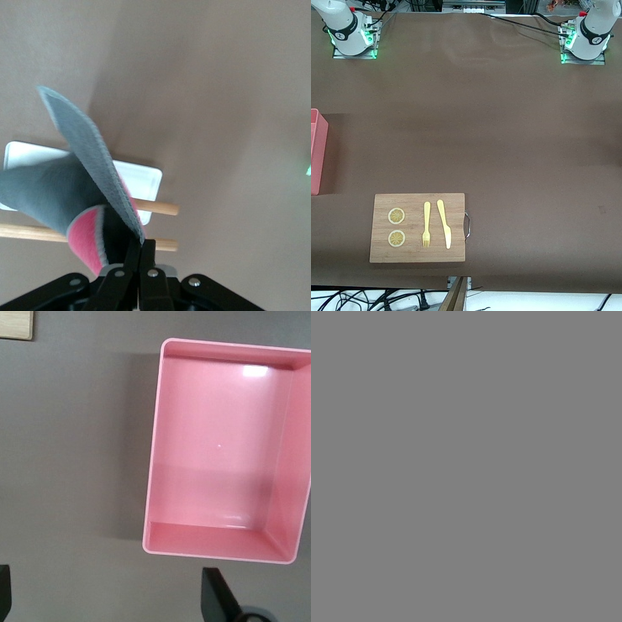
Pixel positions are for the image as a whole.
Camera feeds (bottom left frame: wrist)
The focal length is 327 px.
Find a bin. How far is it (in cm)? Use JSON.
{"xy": [304, 462], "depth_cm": 49.9}
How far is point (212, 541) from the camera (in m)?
0.551
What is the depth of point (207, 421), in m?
0.564
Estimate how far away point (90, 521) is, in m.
0.607
